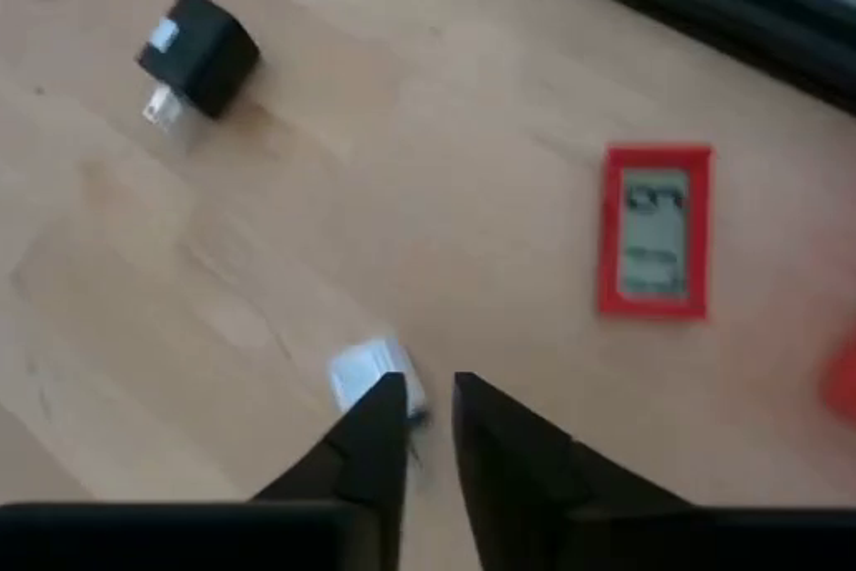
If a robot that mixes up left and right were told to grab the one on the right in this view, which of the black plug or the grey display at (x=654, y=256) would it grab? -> The black plug
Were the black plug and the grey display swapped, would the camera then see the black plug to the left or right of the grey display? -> Right
